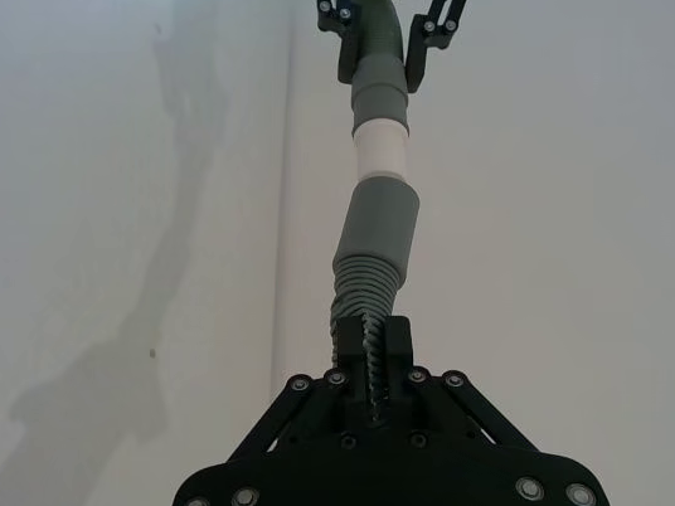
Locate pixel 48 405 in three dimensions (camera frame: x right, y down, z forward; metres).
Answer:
(-0.130, 0.069, 0.223)

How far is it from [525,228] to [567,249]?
3.7cm

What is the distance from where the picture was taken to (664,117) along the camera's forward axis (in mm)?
402

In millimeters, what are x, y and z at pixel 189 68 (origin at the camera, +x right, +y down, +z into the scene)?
(-107, -133, 363)

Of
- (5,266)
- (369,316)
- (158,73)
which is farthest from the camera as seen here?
(158,73)

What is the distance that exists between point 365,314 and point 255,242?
252 millimetres

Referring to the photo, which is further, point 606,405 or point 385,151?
point 606,405

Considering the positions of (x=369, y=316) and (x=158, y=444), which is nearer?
(x=369, y=316)

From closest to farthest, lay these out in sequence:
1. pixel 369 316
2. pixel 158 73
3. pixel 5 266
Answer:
1. pixel 369 316
2. pixel 5 266
3. pixel 158 73

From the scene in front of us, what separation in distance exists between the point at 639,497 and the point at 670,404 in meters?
0.069

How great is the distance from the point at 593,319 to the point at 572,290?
1.06 inches

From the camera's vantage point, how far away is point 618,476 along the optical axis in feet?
1.080

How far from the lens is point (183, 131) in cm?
34.9

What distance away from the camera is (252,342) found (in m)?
0.372

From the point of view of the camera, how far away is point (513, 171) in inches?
16.52

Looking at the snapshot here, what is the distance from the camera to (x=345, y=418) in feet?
0.446

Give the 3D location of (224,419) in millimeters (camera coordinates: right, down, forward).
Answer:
(-74, 110, 324)

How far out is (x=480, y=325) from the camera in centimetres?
38.8

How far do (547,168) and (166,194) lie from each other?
0.303 m

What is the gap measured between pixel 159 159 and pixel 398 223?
0.208m

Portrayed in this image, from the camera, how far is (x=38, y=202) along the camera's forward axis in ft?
0.806

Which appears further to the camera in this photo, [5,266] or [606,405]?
[606,405]

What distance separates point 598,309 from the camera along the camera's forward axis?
14.67 inches
